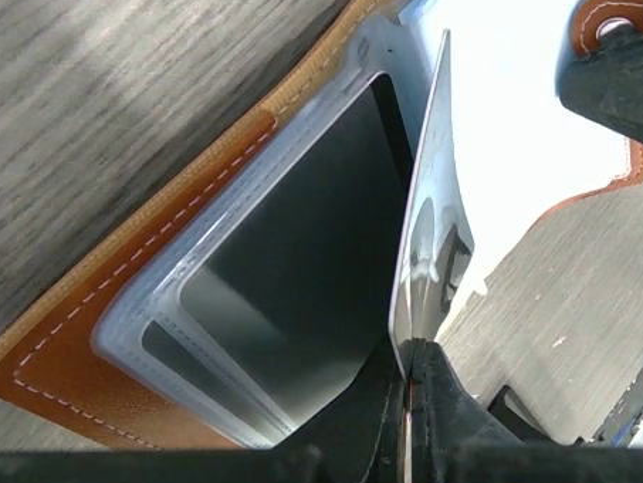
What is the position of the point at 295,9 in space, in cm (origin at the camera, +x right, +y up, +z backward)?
(-0.4, 3.9, -10.6)

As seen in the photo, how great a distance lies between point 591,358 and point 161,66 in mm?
281

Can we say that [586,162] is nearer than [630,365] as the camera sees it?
Yes

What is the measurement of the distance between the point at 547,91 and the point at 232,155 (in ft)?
0.290

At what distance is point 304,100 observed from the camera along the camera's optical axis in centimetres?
11.2

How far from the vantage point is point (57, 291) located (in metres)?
0.101

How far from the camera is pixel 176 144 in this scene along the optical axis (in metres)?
0.104

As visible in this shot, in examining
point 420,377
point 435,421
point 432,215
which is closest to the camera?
point 435,421

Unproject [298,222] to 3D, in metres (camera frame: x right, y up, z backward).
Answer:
(-0.004, 0.004, -0.121)

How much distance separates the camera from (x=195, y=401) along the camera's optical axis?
12.6 centimetres

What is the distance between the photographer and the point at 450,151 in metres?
0.137

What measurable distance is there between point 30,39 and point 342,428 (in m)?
0.065

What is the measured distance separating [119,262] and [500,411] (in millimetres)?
184

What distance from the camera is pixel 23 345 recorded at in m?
0.100

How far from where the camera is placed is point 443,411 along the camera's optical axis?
0.292ft

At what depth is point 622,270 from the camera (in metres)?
0.277

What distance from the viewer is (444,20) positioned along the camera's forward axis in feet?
0.395

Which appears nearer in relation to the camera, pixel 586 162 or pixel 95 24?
pixel 95 24

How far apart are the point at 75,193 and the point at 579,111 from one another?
0.399 feet

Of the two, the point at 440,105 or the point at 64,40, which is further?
the point at 440,105

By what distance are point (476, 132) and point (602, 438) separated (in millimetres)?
340

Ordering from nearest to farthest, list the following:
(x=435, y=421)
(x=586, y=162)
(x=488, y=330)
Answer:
(x=435, y=421), (x=586, y=162), (x=488, y=330)

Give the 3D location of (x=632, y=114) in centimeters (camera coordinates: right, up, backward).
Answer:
(7.9, 3.2, -14.6)
